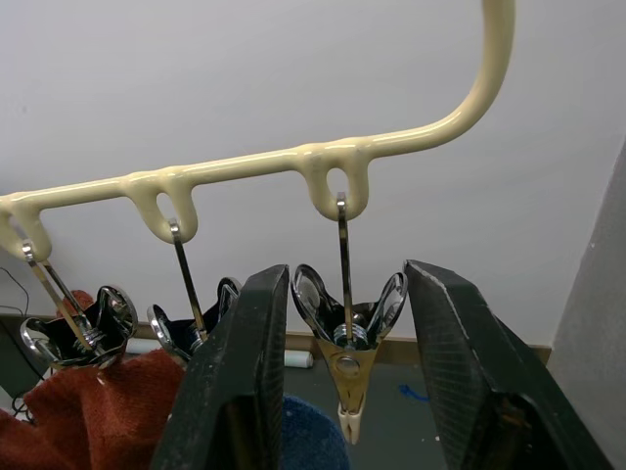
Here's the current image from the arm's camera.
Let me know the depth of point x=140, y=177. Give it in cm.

about 12.5 cm

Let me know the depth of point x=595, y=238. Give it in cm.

about 72.8 cm

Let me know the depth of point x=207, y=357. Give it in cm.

about 6.6 cm

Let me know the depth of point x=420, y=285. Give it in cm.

about 9.4 cm

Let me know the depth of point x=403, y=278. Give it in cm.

about 11.0 cm

